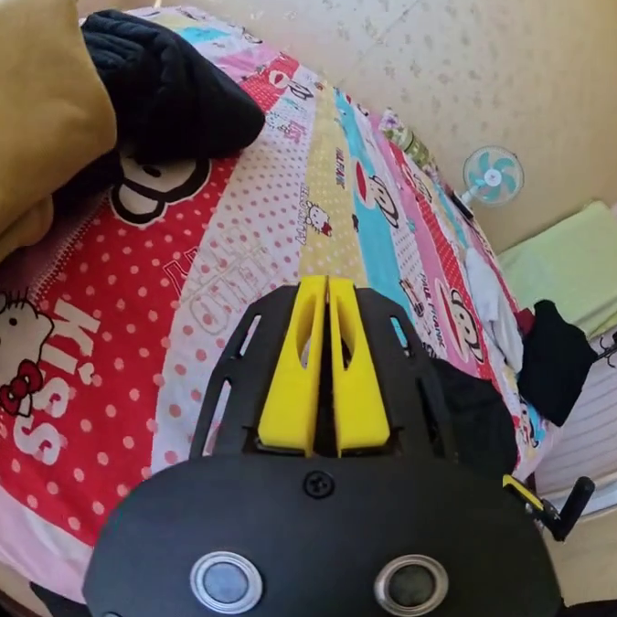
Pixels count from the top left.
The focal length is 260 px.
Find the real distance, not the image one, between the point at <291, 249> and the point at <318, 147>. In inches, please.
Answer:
around 14.0 in
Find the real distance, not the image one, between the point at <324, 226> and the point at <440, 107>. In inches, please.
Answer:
around 55.1 in
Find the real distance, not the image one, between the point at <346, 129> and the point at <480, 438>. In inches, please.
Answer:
around 37.1 in
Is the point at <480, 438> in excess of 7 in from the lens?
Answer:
yes
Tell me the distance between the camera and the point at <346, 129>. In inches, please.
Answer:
around 29.3 in
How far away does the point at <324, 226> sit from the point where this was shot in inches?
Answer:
around 15.2 in
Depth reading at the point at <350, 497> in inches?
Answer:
around 1.9 in
